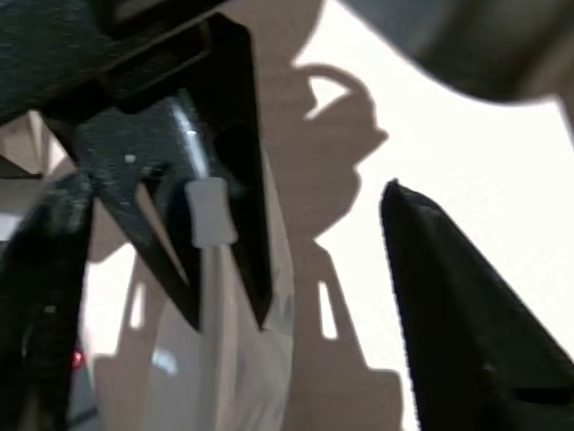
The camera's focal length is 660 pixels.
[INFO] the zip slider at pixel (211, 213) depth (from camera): 13.2 cm.
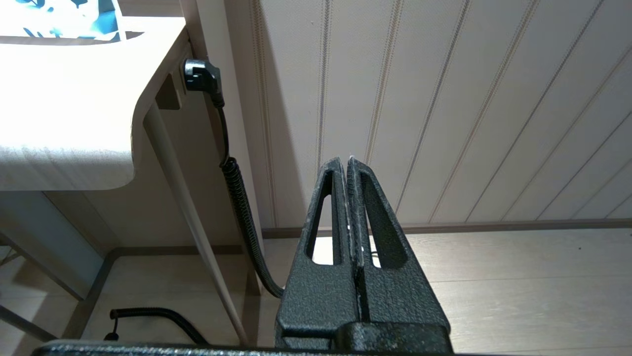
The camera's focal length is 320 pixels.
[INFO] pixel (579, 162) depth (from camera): 85.1 cm.
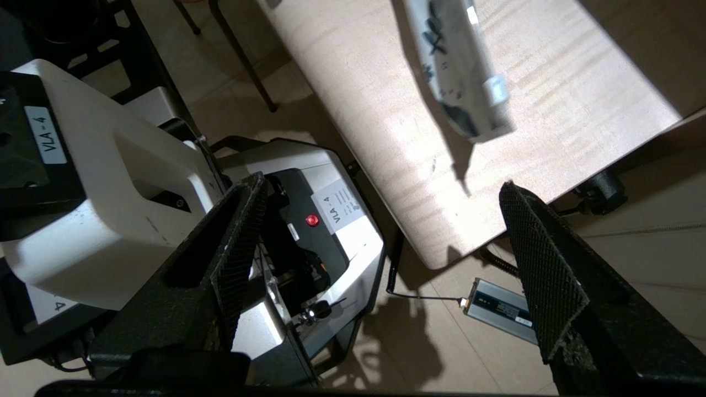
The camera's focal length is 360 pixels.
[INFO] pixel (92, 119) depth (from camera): 25.1 cm.
